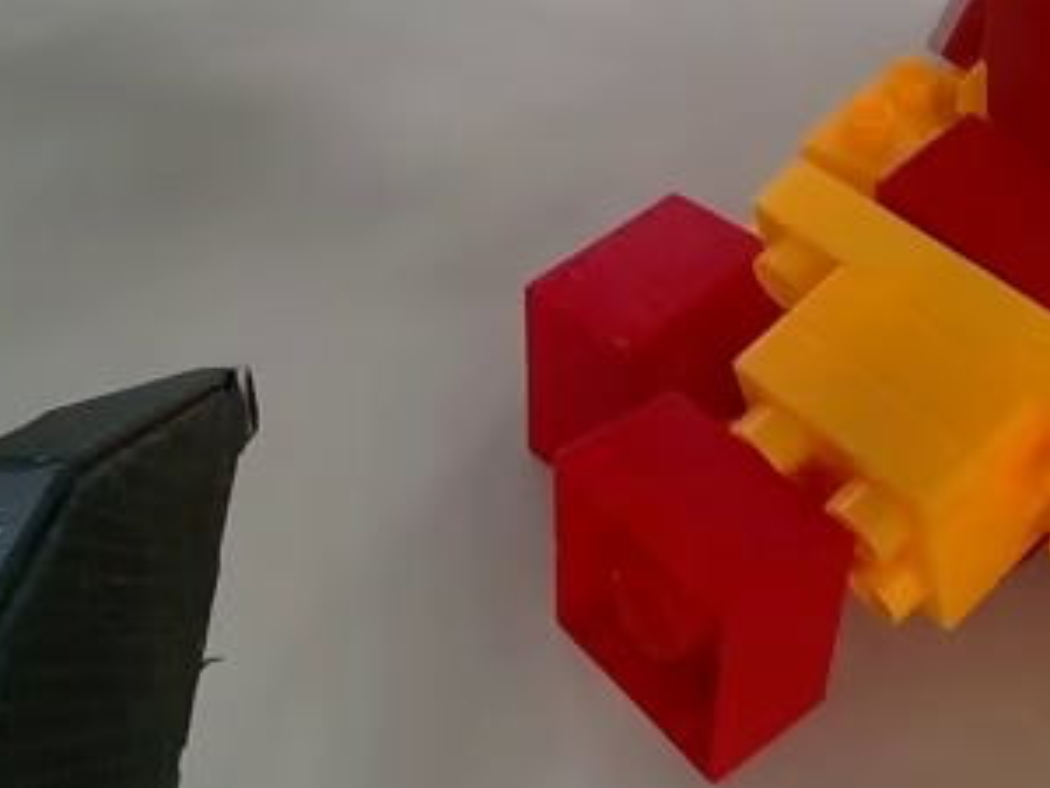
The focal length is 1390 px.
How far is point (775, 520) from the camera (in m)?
0.15
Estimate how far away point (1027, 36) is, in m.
0.17
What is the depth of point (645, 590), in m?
0.16
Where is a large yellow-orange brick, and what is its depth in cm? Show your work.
Position in the image: (971, 429)
Endpoints: (855, 575), (1028, 300)
Size in the image = sqrt((1028 - 855)^2 + (575 - 300)^2) = 325 px
True size ≈ 3.8 cm
Distance = focal length * true size / size in the image = 1390 * 3.8 / 325 = 16.3 cm
